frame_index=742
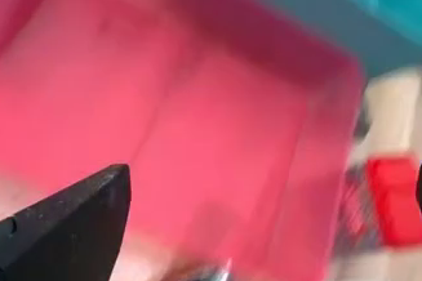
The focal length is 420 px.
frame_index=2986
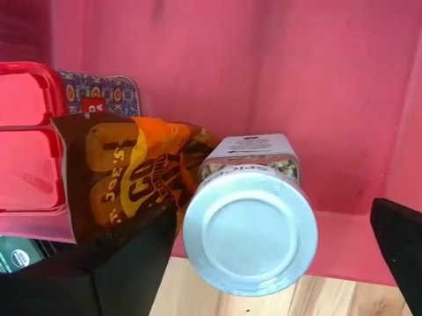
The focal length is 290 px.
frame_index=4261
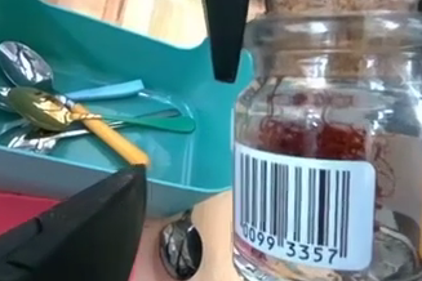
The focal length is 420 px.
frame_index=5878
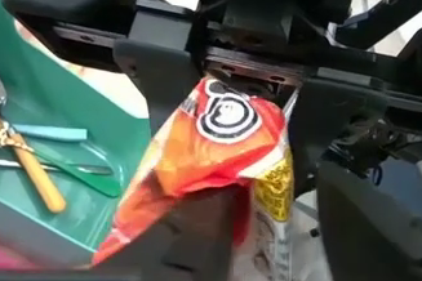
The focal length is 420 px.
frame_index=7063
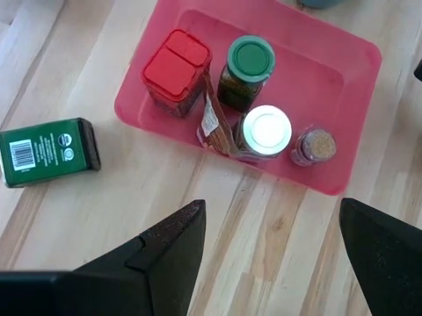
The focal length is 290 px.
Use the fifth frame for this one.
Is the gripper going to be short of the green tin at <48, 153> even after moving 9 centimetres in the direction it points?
Yes.
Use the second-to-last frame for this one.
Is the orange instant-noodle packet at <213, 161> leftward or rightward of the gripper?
Left.
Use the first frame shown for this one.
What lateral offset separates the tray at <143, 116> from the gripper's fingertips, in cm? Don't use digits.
Left by eight centimetres.
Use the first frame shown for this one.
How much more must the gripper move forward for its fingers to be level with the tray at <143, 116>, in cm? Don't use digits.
Twenty centimetres.
